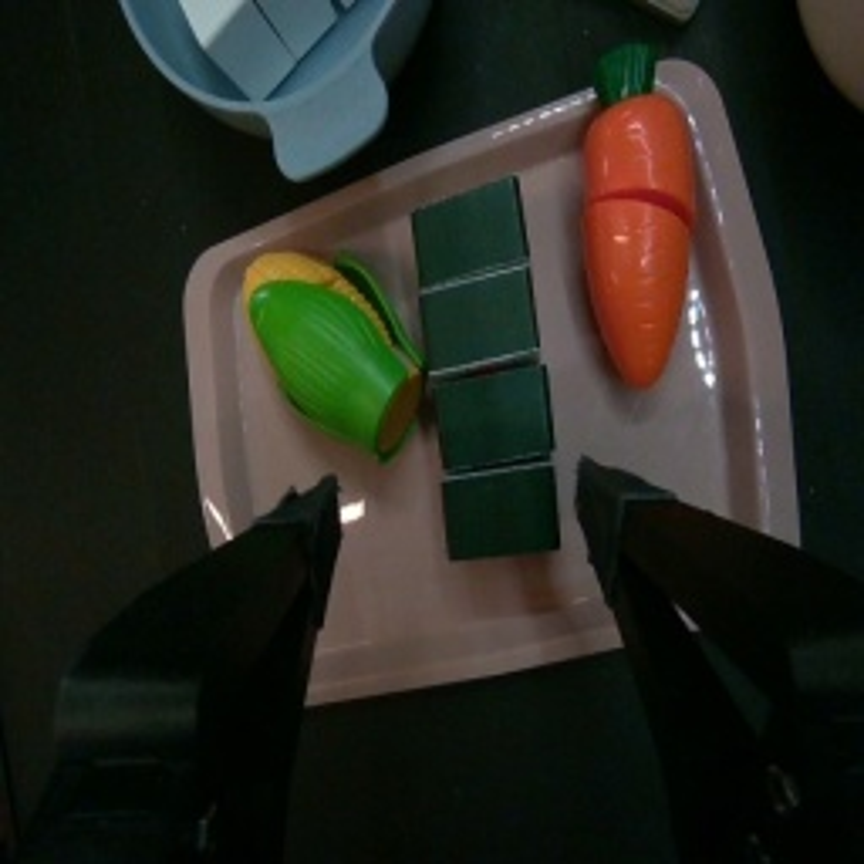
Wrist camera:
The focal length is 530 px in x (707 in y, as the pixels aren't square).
width (the orange carrot seen at (x=636, y=210)) (cm) ... 3.4
the salmon-pink tray seen at (x=362, y=568) distance from viewpoint (cm) ... 21.9
3D dist the green sushi roll seen at (x=329, y=349) to the salmon-pink tray seen at (x=362, y=568) (cm) ... 7.4
